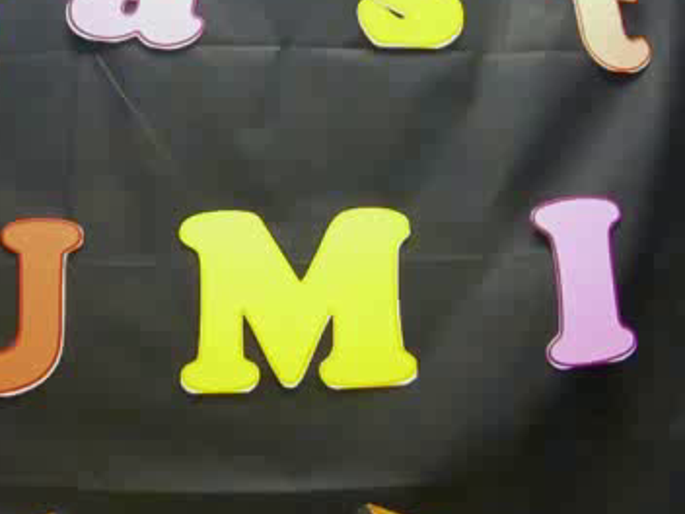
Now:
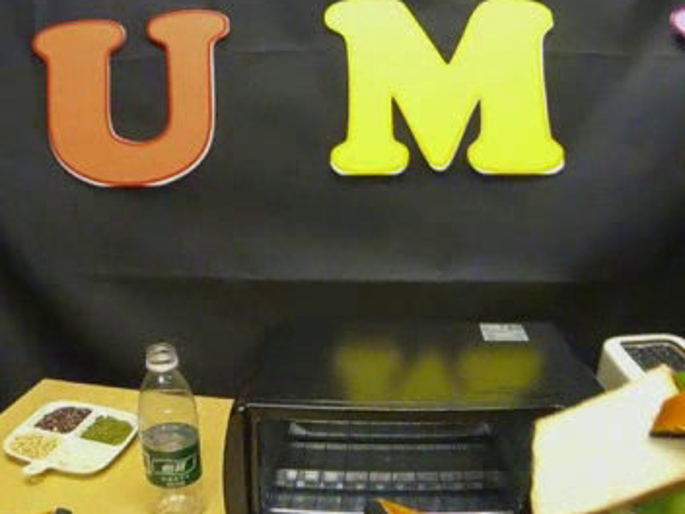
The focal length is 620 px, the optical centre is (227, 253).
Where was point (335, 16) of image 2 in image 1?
[190, 231]
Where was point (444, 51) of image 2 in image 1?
[298, 267]
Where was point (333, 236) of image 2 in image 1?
[186, 449]
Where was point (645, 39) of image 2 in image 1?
[503, 239]
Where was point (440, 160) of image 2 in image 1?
[291, 377]
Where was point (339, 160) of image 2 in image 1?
[189, 379]
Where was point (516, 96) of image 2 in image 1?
[369, 310]
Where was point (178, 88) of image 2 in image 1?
[28, 300]
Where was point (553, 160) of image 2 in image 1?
[406, 372]
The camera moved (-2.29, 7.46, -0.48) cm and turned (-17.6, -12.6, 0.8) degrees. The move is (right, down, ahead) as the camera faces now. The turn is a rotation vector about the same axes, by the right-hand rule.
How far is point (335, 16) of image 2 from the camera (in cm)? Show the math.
In image 1: (190, 231)
Lens distortion: too large to triangulate
Depth ≈ 78.6 cm
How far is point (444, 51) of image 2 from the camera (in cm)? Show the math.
In image 1: (298, 267)
Lens distortion: too large to triangulate
Depth ≈ 77.2 cm
